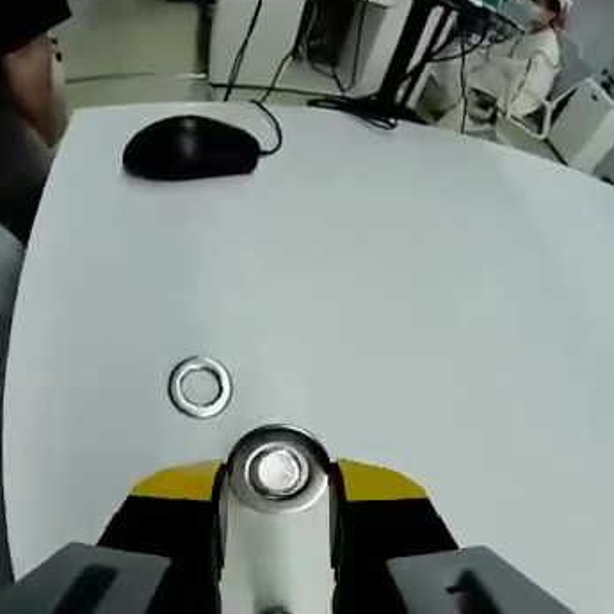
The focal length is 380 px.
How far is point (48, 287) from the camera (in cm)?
22.4
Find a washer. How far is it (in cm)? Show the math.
Position in the image: (200, 387)
Opposite edges: (168, 387), (232, 387)
Span in the image = 232 - 168 = 64 px
Physical span ≈ 3.6 cm
Distance = focal length · physical span / span in the image = 380 · 3.6 / 64 = 21.4 cm
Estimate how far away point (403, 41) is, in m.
0.522
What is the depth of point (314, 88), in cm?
182.6
